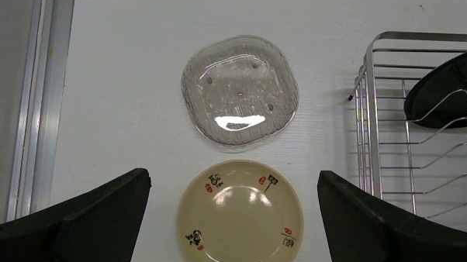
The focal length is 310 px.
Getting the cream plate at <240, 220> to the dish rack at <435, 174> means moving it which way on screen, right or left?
Right.
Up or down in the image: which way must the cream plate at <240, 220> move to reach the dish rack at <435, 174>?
Up.
